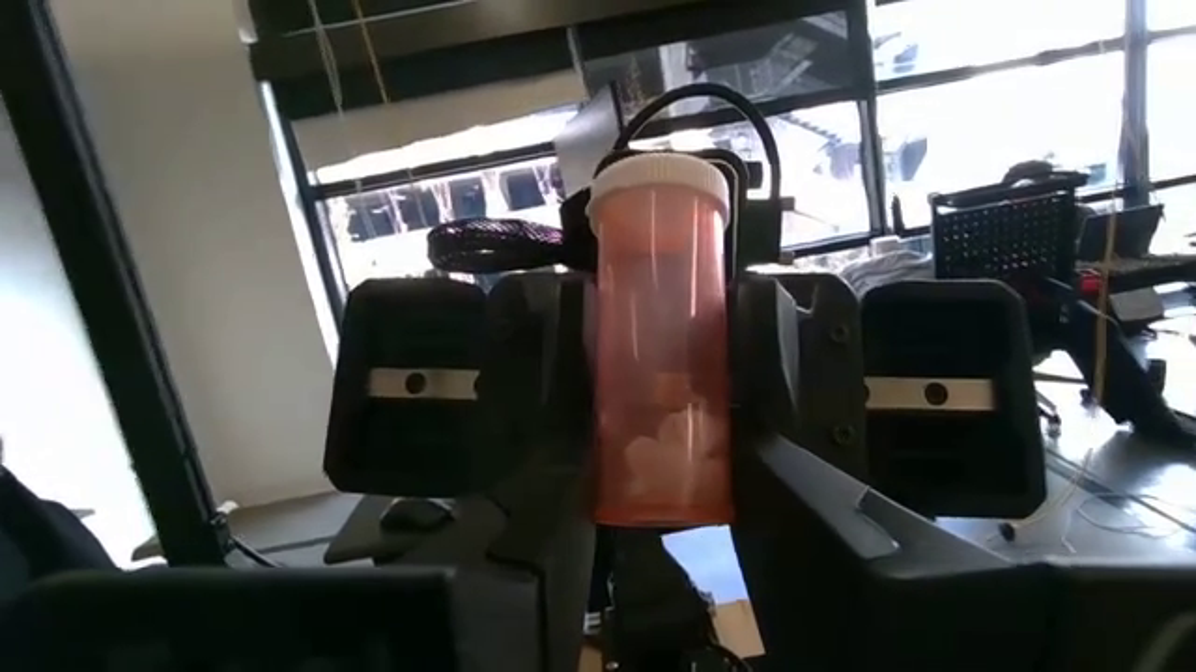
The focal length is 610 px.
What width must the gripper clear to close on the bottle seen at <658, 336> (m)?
My estimate is 0.022 m.

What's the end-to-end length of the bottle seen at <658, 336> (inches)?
It comes to about 2.4 in.

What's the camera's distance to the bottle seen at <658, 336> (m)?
Depth: 0.100 m.

